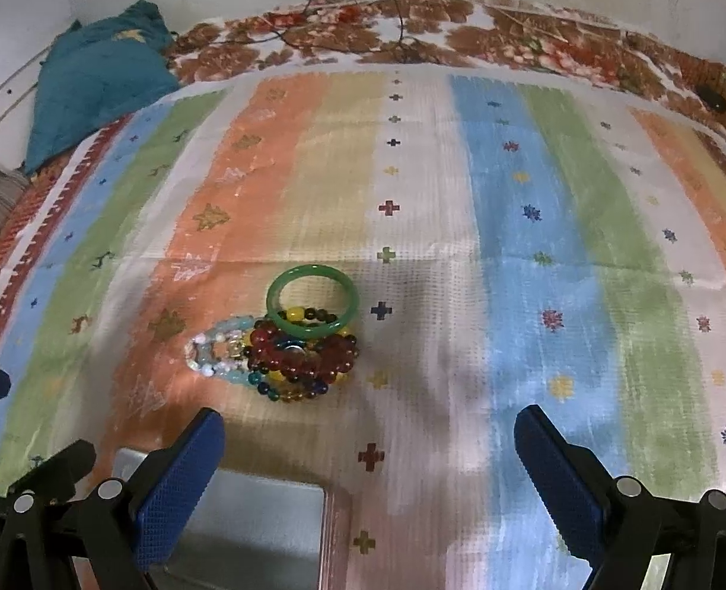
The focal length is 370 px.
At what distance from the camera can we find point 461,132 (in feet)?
1.342

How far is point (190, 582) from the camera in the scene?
6.88 inches

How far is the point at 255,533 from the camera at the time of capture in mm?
193

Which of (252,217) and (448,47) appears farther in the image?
(448,47)

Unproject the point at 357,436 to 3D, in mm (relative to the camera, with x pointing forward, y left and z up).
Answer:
(233, 4, -95)

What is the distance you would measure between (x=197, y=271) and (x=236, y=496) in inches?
8.22

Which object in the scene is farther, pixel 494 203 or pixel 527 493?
pixel 494 203

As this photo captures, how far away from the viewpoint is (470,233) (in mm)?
318

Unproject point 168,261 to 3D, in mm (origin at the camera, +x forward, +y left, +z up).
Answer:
(335, 199, 36)

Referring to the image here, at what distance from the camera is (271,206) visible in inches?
14.35

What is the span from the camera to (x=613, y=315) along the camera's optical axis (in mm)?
260

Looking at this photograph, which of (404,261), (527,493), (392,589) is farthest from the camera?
(404,261)

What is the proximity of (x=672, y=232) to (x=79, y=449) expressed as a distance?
541 mm

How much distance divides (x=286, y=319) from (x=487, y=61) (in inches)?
23.25

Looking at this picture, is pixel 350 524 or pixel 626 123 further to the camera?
pixel 626 123

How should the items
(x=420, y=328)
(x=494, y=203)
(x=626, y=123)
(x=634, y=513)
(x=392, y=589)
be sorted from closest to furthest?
(x=634, y=513), (x=392, y=589), (x=420, y=328), (x=494, y=203), (x=626, y=123)

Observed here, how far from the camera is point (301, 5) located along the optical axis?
2.244ft

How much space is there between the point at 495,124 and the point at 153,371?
18.72 inches

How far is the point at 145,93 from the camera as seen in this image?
56.3 cm

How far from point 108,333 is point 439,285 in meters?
0.315

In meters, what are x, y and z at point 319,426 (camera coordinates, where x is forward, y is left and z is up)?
(0.240, 0.030, -0.090)

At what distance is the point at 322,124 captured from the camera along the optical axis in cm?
44.1

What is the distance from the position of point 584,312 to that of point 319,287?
0.739 ft
